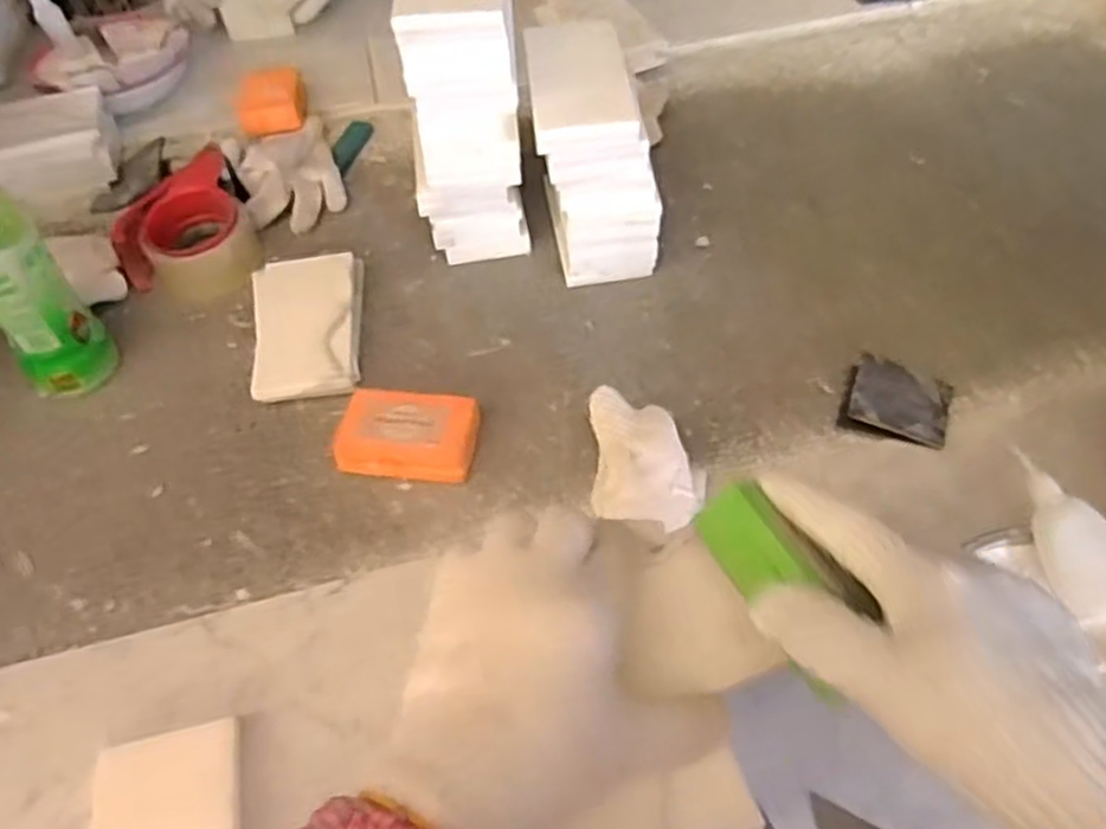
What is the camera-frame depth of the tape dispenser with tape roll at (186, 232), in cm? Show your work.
Opposite edges: (174, 172), (226, 295)
Real size across the view ≈ 11.9 cm
Size in pixels = √((226 − 174)² + (295 − 172)²) = 134 px
Focal length ≈ 850 px
Distance = focal length × real size / size in pixels = 850 × 11.9 / 134 = 75.5 cm
